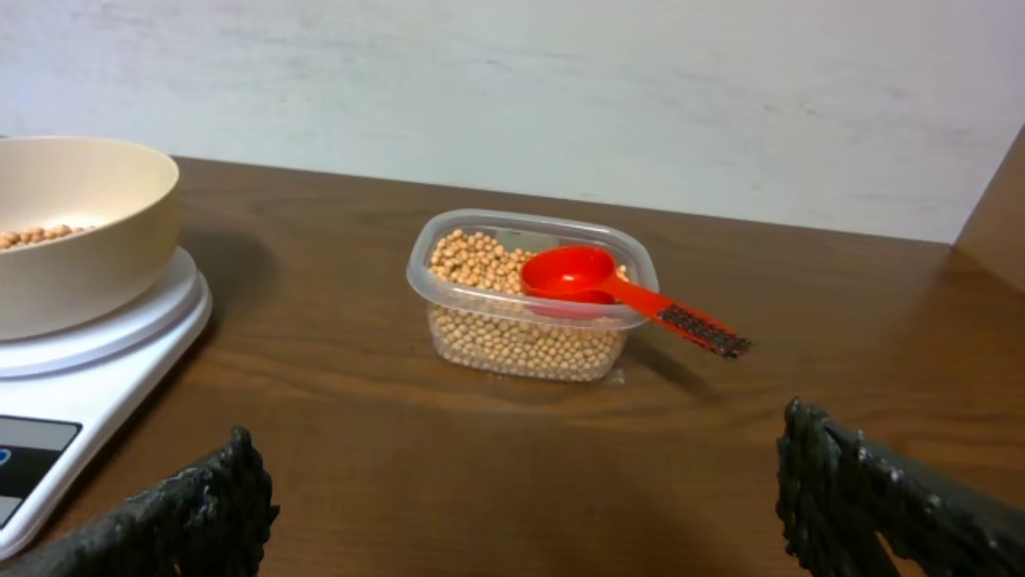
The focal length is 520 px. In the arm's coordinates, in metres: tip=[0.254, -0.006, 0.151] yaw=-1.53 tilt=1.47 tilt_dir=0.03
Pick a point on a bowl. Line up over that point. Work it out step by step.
Bowl: pixel (72, 218)
Where the gripper would land: below the image
Offset right in the image ~ -0.293 m
Offset up in the image ~ 0.264 m
Image right, in the arm's axes = (cos(yaw), sin(yaw)) = (cos(-1.53), sin(-1.53)) = (0.041, -0.999)
Image up, in the arm's axes = (-sin(yaw), cos(yaw)) = (0.999, 0.041)
Move = offset right * image right + offset up * image up = -0.293 * (0.041, -0.999) + 0.264 * (0.999, 0.041) = (0.252, 0.304) m
Goal = tip + move = (0.254, -0.006) + (0.252, 0.304) = (0.506, 0.298) m
Distance to move = sqrt(0.252**2 + 0.304**2) = 0.395 m
Lined up before moving (within 0.02 m)? 0.395 >= 0.02, so no
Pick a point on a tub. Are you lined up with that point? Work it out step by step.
Tub: pixel (529, 305)
Where the gripper would land: below the image
Offset right in the image ~ 0.021 m
Offset up in the image ~ 0.188 m
Image right, in the arm's axes = (cos(yaw), sin(yaw)) = (cos(-1.53), sin(-1.53)) = (0.041, -0.999)
Image up, in the arm's axes = (-sin(yaw), cos(yaw)) = (0.999, 0.041)
Move = offset right * image right + offset up * image up = 0.021 * (0.041, -0.999) + 0.188 * (0.999, 0.041) = (0.189, -0.013) m
Goal = tip + move = (0.254, -0.006) + (0.189, -0.013) = (0.443, -0.019) m
Distance to move = sqrt(0.189**2 + (-0.013)**2) = 0.189 m
Lined up (within 0.02 m)? 0.189 >= 0.02, so no
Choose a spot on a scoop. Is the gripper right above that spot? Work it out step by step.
Scoop: pixel (601, 281)
Where the gripper would land: below the image
Offset right in the image ~ 0.068 m
Offset up in the image ~ 0.225 m
Image right, in the arm's axes = (cos(yaw), sin(yaw)) = (cos(-1.53), sin(-1.53)) = (0.041, -0.999)
Image up, in the arm's axes = (-sin(yaw), cos(yaw)) = (0.999, 0.041)
Move = offset right * image right + offset up * image up = 0.068 * (0.041, -0.999) + 0.225 * (0.999, 0.041) = (0.228, -0.059) m
Goal = tip + move = (0.254, -0.006) + (0.228, -0.059) = (0.482, -0.065) m
Distance to move = sqrt(0.228**2 + (-0.059)**2) = 0.236 m
Lined up (within 0.02 m)? 0.236 >= 0.02, so no
